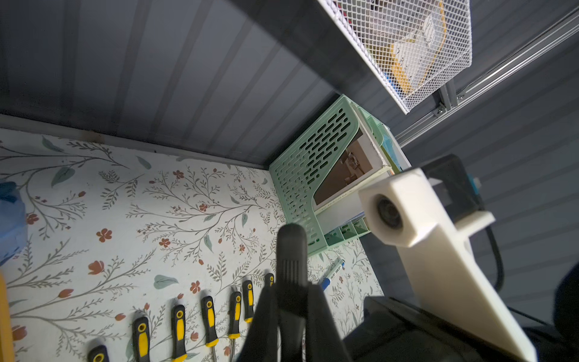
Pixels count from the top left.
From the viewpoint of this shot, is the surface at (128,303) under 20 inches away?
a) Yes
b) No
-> a
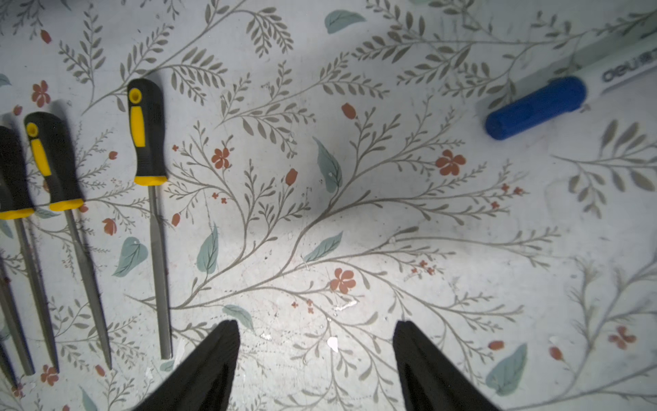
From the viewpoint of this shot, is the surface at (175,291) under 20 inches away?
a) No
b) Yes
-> b
